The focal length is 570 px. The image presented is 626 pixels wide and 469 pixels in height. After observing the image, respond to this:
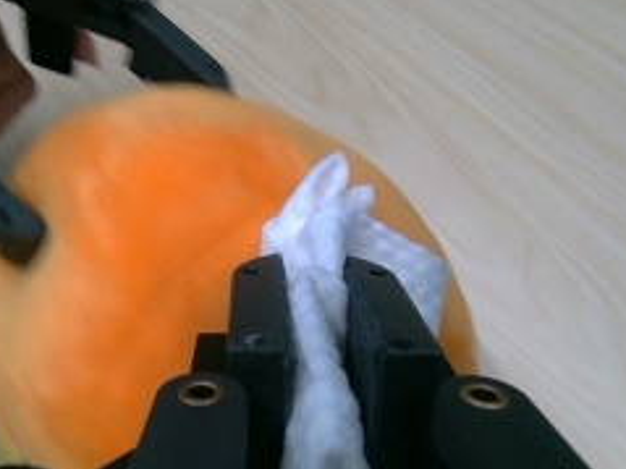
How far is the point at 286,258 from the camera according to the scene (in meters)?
0.11

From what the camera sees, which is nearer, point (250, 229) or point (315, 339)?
point (315, 339)

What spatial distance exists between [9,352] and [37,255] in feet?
0.07

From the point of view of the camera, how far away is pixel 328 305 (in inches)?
3.63

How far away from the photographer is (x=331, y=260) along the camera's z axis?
0.327ft

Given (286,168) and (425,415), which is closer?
(425,415)

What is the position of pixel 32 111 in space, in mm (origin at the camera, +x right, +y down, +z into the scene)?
(-150, -66, 293)

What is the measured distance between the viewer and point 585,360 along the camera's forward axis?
0.20 meters

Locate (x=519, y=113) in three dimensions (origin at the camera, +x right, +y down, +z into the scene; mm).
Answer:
(94, -55, 275)

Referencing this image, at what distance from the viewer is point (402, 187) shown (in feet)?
0.82

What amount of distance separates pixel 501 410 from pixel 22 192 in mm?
127

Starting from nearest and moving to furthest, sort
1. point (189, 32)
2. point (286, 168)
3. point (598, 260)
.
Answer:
1. point (286, 168)
2. point (598, 260)
3. point (189, 32)

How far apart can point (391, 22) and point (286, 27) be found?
58 mm

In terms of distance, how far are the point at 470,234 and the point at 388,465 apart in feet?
0.56

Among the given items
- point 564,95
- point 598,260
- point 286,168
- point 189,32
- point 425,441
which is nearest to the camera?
point 425,441

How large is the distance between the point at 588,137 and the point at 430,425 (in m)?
0.23

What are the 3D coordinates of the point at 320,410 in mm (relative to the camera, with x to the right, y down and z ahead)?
(1, 23, 75)

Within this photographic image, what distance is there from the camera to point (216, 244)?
114 mm

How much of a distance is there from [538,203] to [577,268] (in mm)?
33

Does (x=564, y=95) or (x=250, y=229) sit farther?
(x=564, y=95)

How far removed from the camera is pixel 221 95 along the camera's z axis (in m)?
0.16

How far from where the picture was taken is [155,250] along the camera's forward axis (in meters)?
0.11

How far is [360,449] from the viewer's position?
0.07 metres
